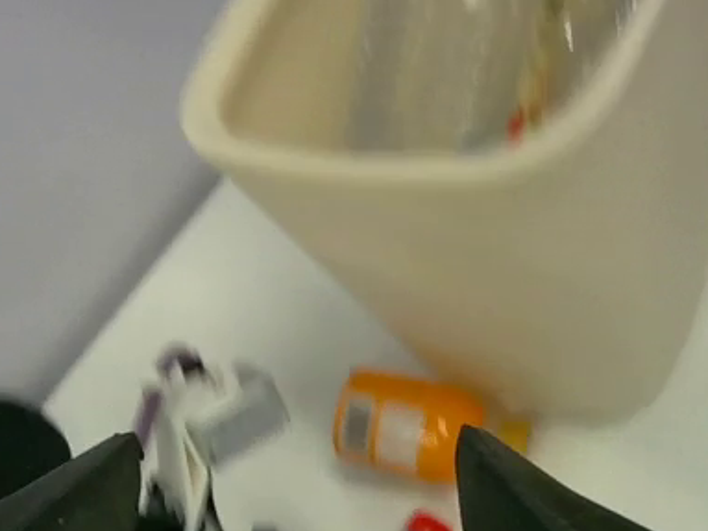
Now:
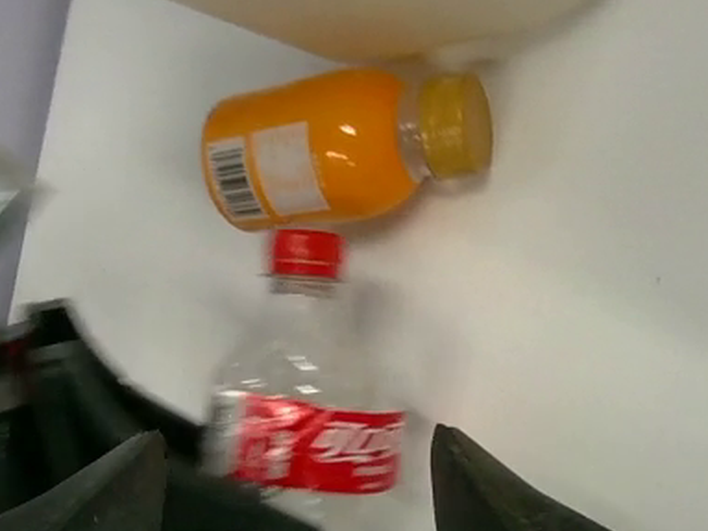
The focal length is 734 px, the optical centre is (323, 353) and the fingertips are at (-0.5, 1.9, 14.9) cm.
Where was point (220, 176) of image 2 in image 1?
[349, 418]
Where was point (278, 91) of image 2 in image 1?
[407, 380]
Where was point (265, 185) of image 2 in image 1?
[378, 437]
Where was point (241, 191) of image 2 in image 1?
[359, 433]
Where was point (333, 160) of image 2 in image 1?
[430, 441]
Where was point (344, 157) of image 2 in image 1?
[435, 442]
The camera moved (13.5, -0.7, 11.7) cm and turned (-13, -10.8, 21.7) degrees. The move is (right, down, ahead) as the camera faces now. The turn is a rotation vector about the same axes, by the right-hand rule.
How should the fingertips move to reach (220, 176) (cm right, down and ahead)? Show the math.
Same point in image 1: (349, 418)
Lens distortion: small
Without the rotation = (349, 418) rotated by (13, 10.8, -21.7) degrees = (479, 212)
Disparity in x = 479 - 220 = 259 px
Pixels from centre = 479 - 323 = 156 px
Depth = (focal length · move right - pixels from centre · move ahead) / disparity = (734 · 13.5 - 156 · 11.7) / 259 = (9909 - 1825.2) / 259 = 8083.8 / 259 = 31.2 cm
Right of the camera = (x - centre x) · depth / focal length = (220 - 323) · 31.2 / 734 = -4.4 cm
Down from the camera = (y - centre y) · depth / focal length = (176 - 353) · 31.2 / 734 = -7.5 cm
From the fingertips = (right, down, depth) - fingertips = (-4.4, -7.5, 31.2) - (-0.5, 1.9, 14.9) = (-3.9, -9.4, 16.3) cm
Between the fingers? no
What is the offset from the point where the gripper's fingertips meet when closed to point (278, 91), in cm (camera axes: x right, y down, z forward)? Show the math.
Same point in image 1: (407, 380)
Lens distortion: small
Without the rotation = (407, 380) rotated by (13, 10.8, -21.7) degrees = (525, 150)
Disparity in x = 525 - 278 = 247 px
Pixels from centre = 525 - 323 = 202 px
Depth = (focal length · move right - pixels from centre · move ahead) / disparity = (734 · 13.5 - 202 · 11.7) / 247 = (9909 - 2363.4) / 247 = 7545.6 / 247 = 30.5 cm
Right of the camera = (x - centre x) · depth / focal length = (278 - 323) · 30.5 / 734 = -1.9 cm
Down from the camera = (y - centre y) · depth / focal length = (91 - 353) · 30.5 / 734 = -10.9 cm
From the fingertips = (right, down, depth) - fingertips = (-1.9, -10.9, 30.5) - (-0.5, 1.9, 14.9) = (-1.4, -12.8, 15.6) cm
Between the fingers? no
